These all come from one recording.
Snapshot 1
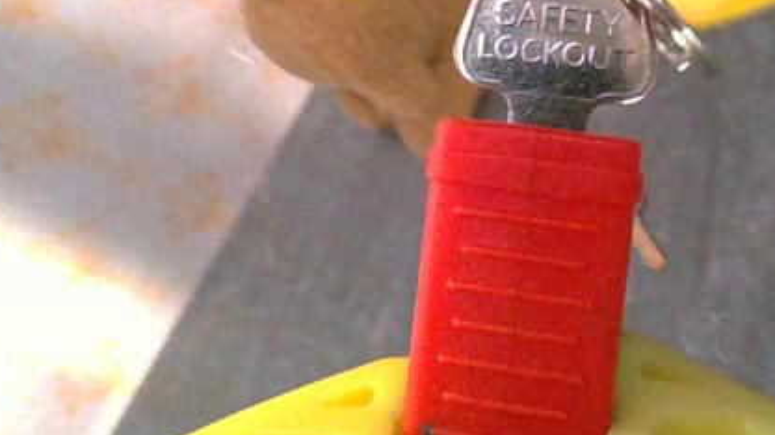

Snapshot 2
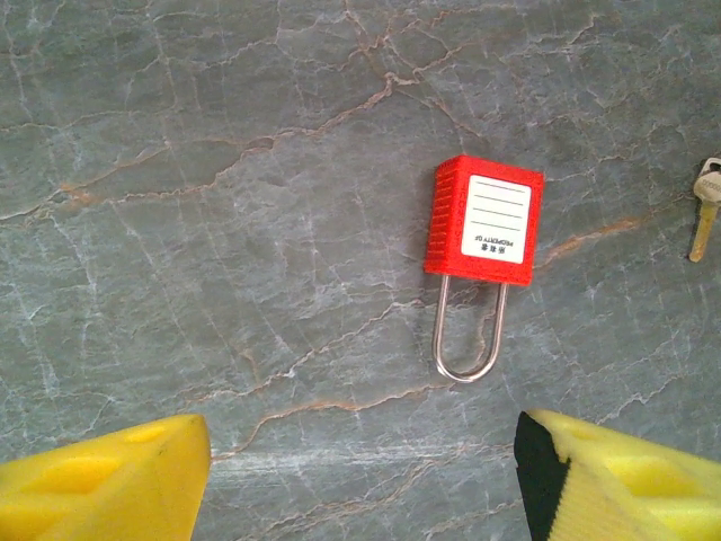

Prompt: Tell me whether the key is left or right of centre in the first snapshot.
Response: Right.

